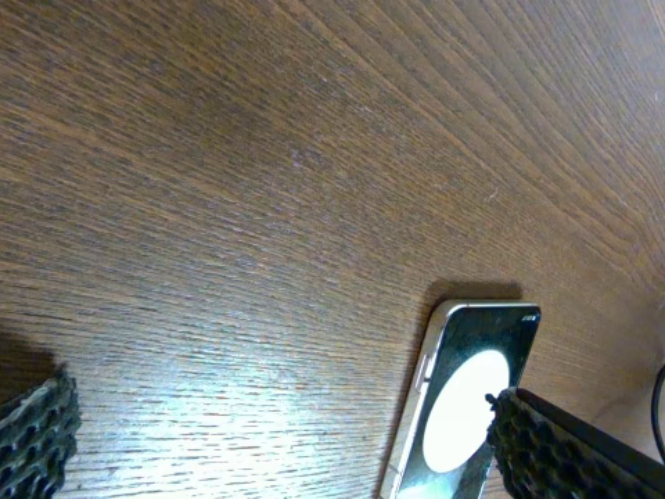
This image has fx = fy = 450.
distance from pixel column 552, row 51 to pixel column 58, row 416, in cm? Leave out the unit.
20.0
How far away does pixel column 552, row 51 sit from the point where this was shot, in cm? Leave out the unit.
18.0
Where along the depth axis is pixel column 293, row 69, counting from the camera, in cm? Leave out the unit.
11.1
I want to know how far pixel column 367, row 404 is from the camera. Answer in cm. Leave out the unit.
16.2
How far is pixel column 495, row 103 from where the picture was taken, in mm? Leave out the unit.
165
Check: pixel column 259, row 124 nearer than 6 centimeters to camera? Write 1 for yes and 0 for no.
0
